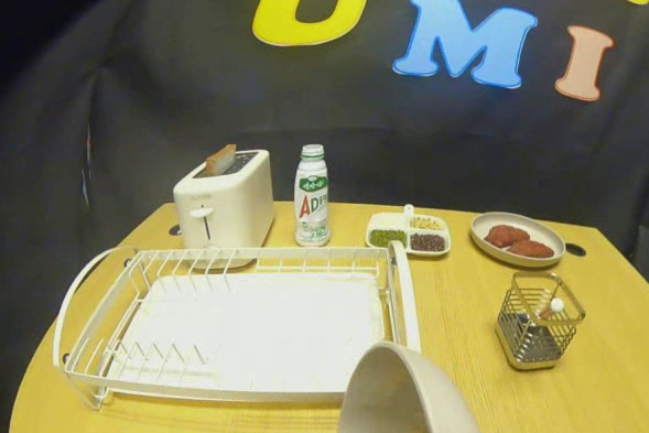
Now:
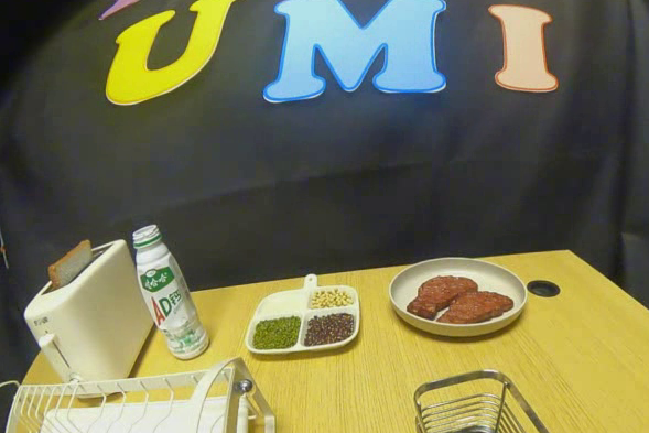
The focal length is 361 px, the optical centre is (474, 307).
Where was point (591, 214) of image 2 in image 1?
[616, 205]
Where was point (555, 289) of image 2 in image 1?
[583, 252]
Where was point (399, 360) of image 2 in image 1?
[476, 272]
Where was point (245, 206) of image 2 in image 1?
[357, 147]
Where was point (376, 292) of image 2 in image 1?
[458, 226]
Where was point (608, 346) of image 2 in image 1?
[612, 291]
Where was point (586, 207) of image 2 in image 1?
[613, 199]
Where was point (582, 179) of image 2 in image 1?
[617, 176]
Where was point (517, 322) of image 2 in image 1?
[556, 265]
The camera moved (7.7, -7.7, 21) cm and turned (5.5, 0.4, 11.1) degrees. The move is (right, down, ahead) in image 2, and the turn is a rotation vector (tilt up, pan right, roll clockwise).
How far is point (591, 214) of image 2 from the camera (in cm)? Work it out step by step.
Match in image 1: (616, 205)
Lens distortion: too large to triangulate
Depth ≈ 81.9 cm
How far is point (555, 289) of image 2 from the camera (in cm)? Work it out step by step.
Match in image 1: (583, 252)
Lens distortion: too large to triangulate
Depth ≈ 55.3 cm
